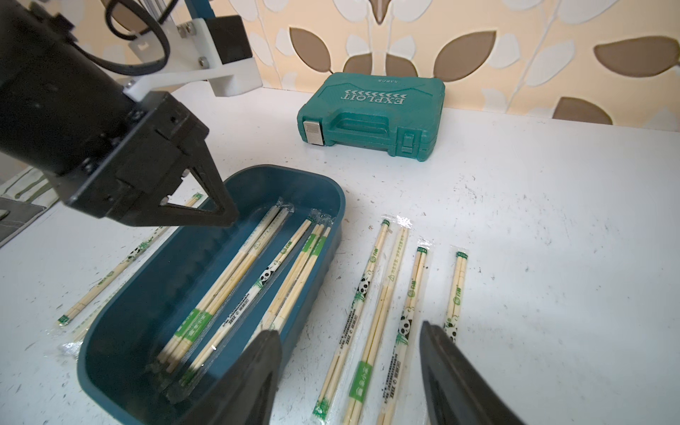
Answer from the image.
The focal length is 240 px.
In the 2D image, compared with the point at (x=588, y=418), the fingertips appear higher.
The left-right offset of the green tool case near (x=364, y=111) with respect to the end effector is 3.1 cm to the right.
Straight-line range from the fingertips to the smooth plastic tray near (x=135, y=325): 25.2 cm.
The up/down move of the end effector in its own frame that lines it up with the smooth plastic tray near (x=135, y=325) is 11.0 cm down.
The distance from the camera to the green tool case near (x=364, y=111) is 41.5 cm.
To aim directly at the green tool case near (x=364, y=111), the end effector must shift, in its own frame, up.
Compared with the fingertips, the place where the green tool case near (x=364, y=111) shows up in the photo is higher.
